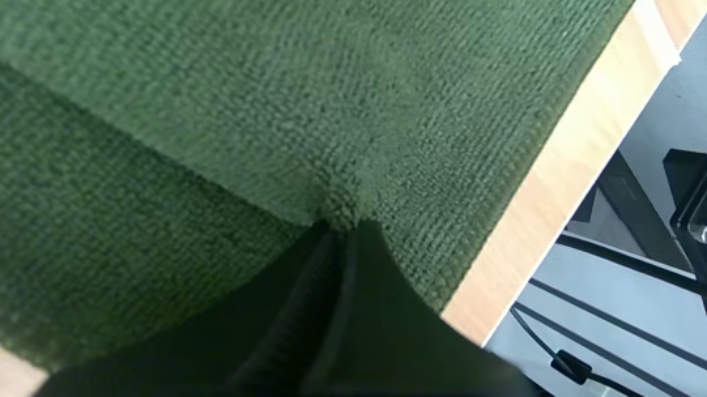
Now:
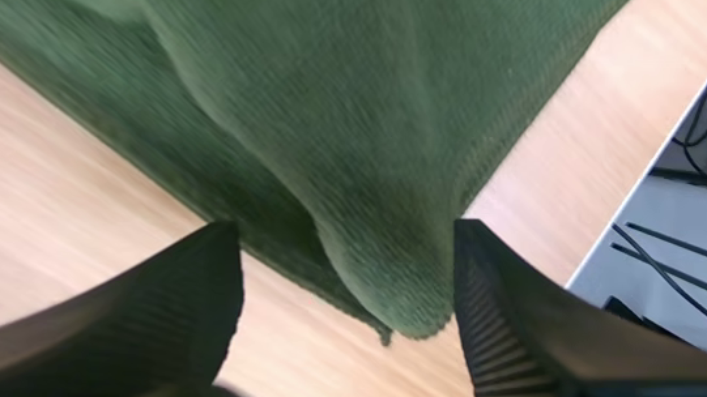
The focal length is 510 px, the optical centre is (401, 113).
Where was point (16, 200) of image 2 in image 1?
out of view
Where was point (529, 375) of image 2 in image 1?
on the gripper
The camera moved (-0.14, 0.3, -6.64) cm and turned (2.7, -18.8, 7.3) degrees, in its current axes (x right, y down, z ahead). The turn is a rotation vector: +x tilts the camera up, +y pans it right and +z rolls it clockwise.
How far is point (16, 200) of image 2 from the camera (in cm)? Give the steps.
Match in image 1: out of view, so can't triangulate
Estimated depth ≈ 16.1 cm
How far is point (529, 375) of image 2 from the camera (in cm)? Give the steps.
Match in image 1: it moves with the camera, so can't triangulate
Estimated depth ≈ 6.3 cm
